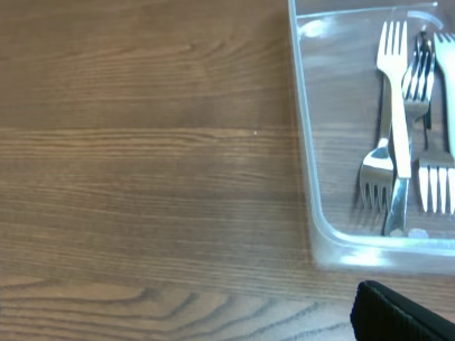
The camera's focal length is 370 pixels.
In the gripper's own frame, what is the left/right and up/down move toward the white plastic fork at 392,57? Answer in a sentence. -> Depth aside, aligning with the white plastic fork at 392,57 needs a move of 217 mm right and 8 mm up.
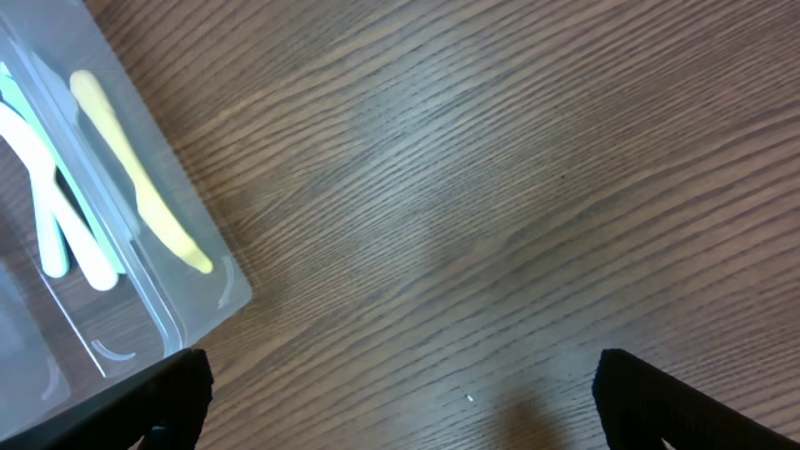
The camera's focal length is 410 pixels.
In the gripper's own frame, what is the left/right and up/down move toward the yellow utensil at 84,85? Answer in a sentence. -> Depth aside, aligning with the yellow utensil at 84,85 needs a move of 232 mm left and 41 mm up.
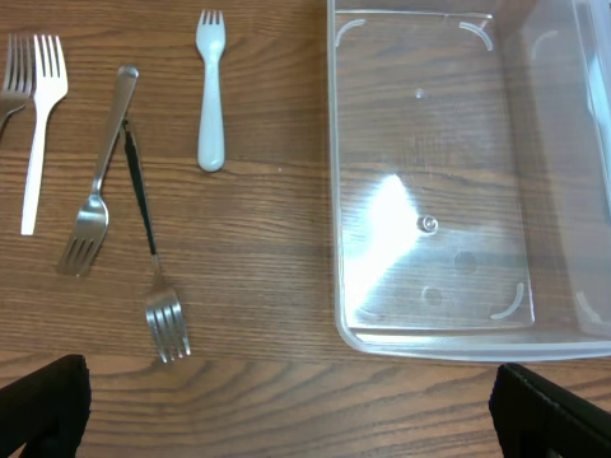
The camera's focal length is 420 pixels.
In the gripper's own frame, what is the left/right and up/down move toward the metal fork at 18,80? Answer in a sentence. -> Depth aside, aligning with the metal fork at 18,80 needs a move of 237 mm left and 33 mm up.
